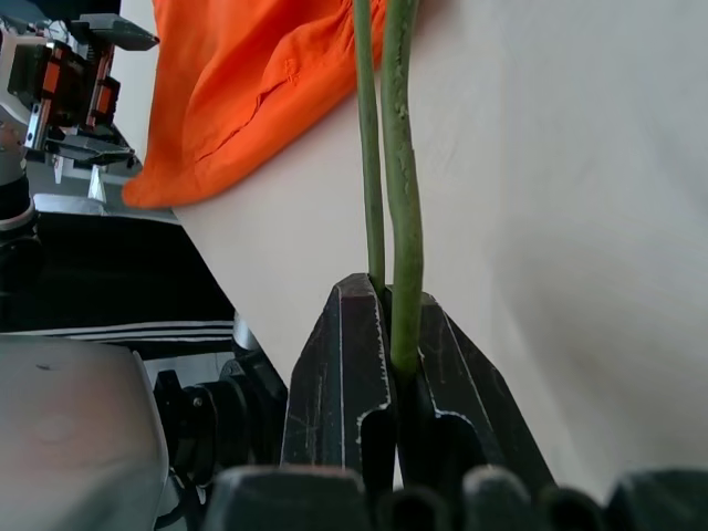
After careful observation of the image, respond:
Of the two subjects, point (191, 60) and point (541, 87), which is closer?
point (541, 87)

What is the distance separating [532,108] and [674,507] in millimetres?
125

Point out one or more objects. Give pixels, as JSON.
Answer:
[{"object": "wire hanger", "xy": [402, 166]}]

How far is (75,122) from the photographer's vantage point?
30.1cm

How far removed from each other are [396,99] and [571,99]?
9.6 centimetres

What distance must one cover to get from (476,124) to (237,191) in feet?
0.620

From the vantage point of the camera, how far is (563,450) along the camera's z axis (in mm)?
126

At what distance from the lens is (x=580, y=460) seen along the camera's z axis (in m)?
0.123

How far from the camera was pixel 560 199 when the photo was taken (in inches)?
5.13

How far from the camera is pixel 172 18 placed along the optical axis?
0.340 metres

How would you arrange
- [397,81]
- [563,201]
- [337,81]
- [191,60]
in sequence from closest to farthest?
[397,81] → [563,201] → [337,81] → [191,60]

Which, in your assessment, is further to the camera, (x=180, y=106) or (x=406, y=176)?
(x=180, y=106)

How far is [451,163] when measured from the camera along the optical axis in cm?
16.4

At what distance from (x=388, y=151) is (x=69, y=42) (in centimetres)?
34.7

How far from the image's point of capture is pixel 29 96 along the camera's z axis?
0.282 meters

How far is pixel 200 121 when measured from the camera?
12.45 inches

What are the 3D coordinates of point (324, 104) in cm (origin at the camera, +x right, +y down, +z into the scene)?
(-1.1, -7.6, 20.9)

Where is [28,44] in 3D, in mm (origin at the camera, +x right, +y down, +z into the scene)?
(-210, -143, 284)
